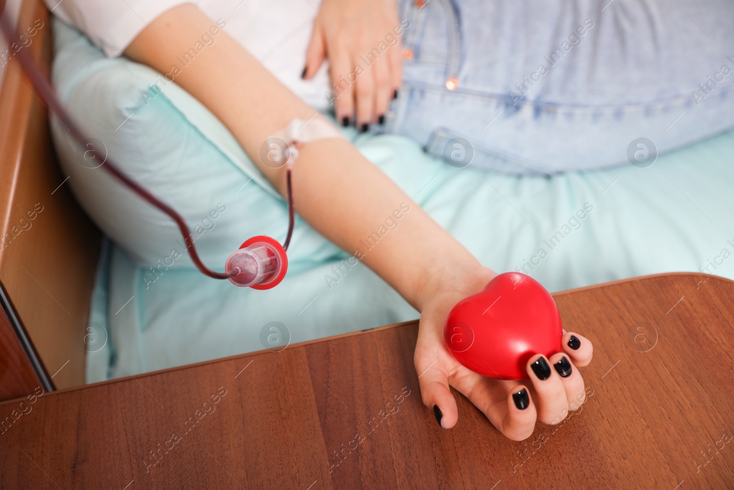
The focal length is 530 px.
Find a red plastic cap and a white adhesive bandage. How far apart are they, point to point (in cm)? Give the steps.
Red plastic cap: at (280, 258), depth ≈ 30.1 cm
White adhesive bandage: at (301, 136), depth ≈ 45.5 cm
Difference in the image plane ≈ 10.1 cm
Depth difference = 45.5 - 30.1 = 15.4 cm
Distance = √(difference in the image plane² + depth difference²) = √(10.1² + 15.4²) = 18.4 cm
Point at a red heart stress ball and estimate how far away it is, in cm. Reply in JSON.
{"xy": [503, 327], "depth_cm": 30.1}
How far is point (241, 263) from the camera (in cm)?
28.7
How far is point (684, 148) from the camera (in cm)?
57.7
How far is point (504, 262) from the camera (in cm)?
46.4
